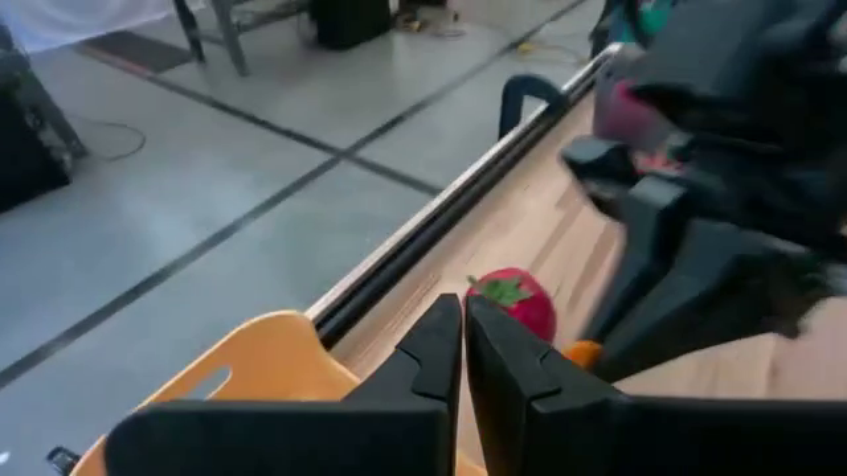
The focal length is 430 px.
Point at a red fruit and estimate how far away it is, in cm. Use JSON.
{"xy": [510, 286], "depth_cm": 29.2}
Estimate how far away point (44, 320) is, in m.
1.53
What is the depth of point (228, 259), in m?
1.72
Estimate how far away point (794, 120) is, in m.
0.13
